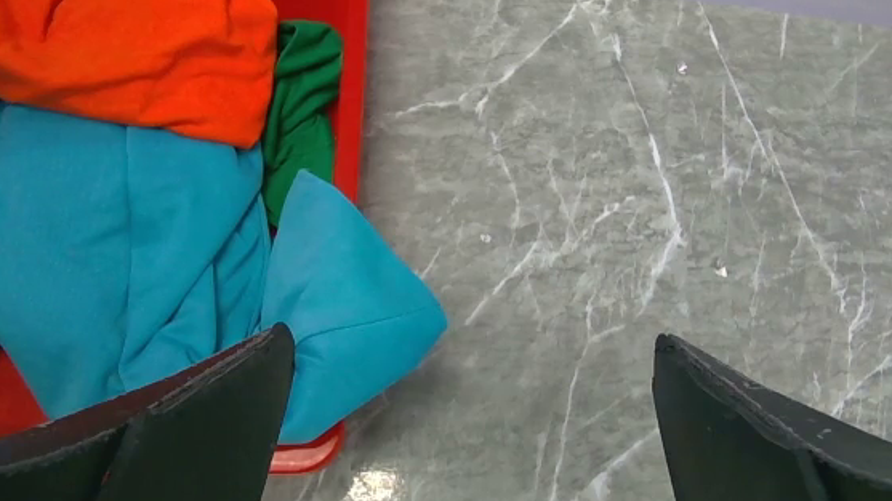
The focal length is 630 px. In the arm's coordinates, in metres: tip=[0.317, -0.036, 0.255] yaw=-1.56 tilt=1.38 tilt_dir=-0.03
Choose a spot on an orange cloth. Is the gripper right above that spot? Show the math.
Orange cloth: pixel (122, 18)
Where the gripper would land: (411, 499)
Offset right in the picture ≈ -0.197 m
Offset up in the picture ≈ 0.254 m
Picture right, in the arm's axes = (cos(yaw), sin(yaw)) = (cos(-1.56), sin(-1.56)) = (0.011, -1.000)
Picture up, in the arm's axes = (-sin(yaw), cos(yaw)) = (1.000, 0.011)
Move = offset right · picture right + offset up · picture up = -0.197 · (0.011, -1.000) + 0.254 · (1.000, 0.011) = (0.252, 0.200) m
Goal = tip + move = (0.317, -0.036) + (0.252, 0.200) = (0.569, 0.164) m
Length of the move = √(0.252² + 0.200²) = 0.322 m
Lined up (within 0.02 m)? 0.322 ≥ 0.02, so no
